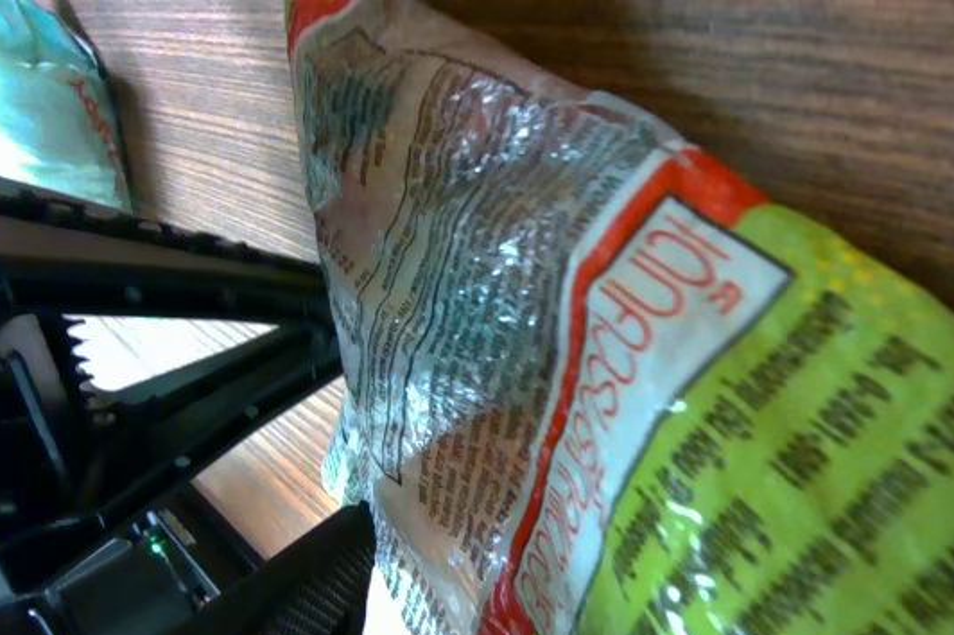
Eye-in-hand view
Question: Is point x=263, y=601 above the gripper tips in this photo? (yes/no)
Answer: no

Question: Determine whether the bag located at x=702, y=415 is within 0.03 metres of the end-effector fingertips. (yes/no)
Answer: no

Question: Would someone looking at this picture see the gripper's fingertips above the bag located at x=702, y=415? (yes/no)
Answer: no

